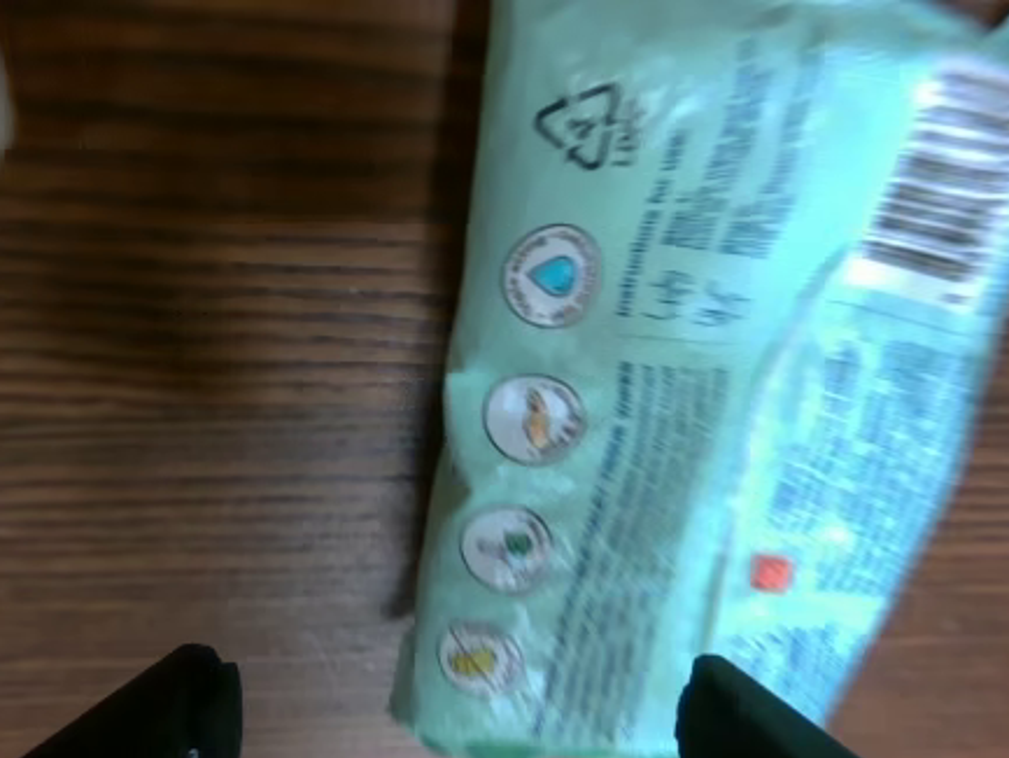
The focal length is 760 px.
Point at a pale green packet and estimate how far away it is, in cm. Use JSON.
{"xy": [781, 171], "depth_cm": 8.9}
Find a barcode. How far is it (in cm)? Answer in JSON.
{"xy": [930, 248], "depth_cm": 9.5}
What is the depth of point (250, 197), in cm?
10.7
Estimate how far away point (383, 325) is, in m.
0.12
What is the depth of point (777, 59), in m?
0.08
